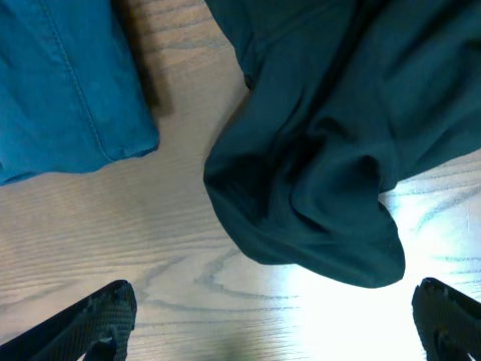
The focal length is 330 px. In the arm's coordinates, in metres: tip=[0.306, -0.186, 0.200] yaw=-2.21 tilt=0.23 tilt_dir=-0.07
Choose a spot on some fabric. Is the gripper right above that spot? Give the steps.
Fabric: at (396, 80)
Spot straight below the gripper: (299, 176)
Gap right in the picture ≈ 0.069 m
Gap up in the picture ≈ 0.068 m
Picture right, in the arm's axes = (cos(yaw), sin(yaw)) = (cos(-2.21), sin(-2.21)) = (-0.597, -0.803)
Picture up, in the arm's axes = (-sin(yaw), cos(yaw)) = (0.803, -0.597)
Move = gap right * picture right + gap up * picture up = 0.069 * (-0.597, -0.803) + 0.068 * (0.803, -0.597) = (0.013, -0.096) m
Goal = tip + move = (0.306, -0.186) + (0.013, -0.096) = (0.319, -0.282) m
Length of the move = sqrt(0.013^2 + (-0.096)^2) = 0.097 m
Lined up (within 0.02 m)? 0.097 >= 0.02, so no
